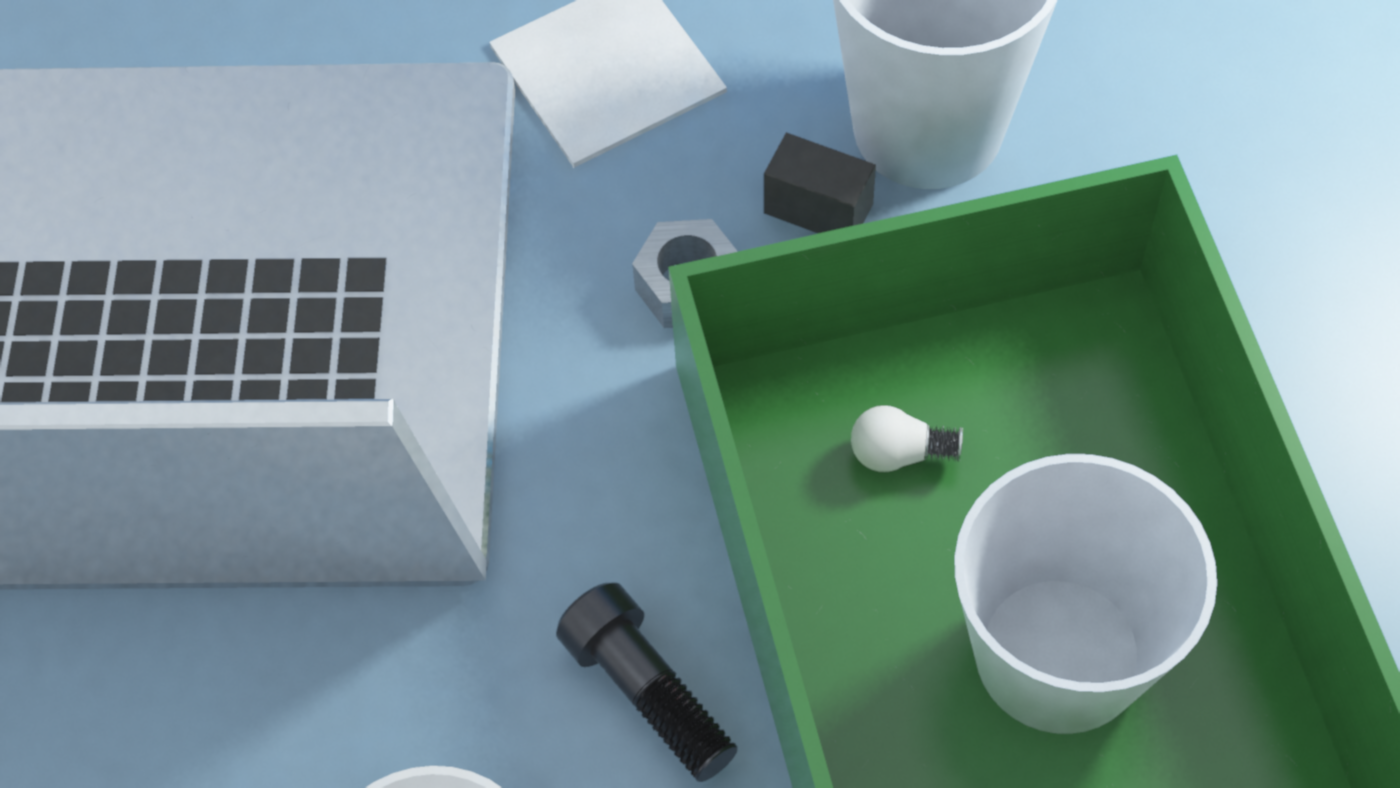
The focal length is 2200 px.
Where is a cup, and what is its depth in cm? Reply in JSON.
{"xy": [1080, 588], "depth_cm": 82.7}
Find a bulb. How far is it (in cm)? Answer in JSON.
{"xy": [900, 440], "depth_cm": 83.9}
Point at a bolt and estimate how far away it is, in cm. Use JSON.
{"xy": [643, 676], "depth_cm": 79.6}
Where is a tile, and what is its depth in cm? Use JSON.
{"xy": [606, 72], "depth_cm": 95.5}
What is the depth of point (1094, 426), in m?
0.865
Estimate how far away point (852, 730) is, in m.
0.807
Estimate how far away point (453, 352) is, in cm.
87.9
